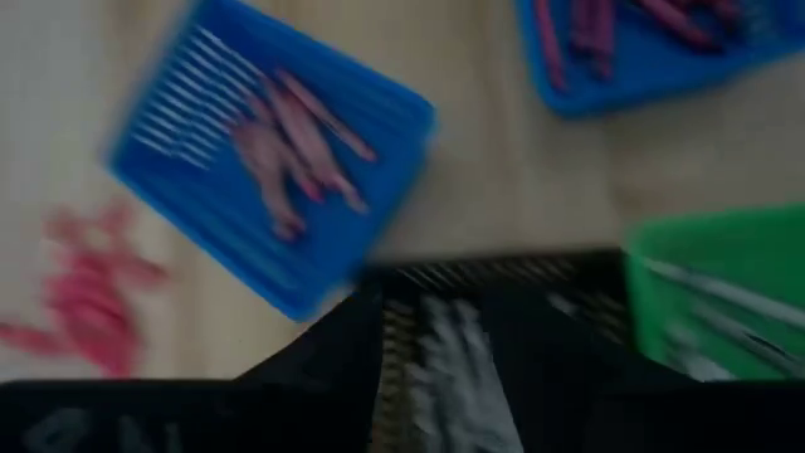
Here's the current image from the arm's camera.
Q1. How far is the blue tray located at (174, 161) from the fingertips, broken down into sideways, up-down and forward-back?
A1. It's 6.0 inches left, 0.4 inches up and 5.9 inches forward.

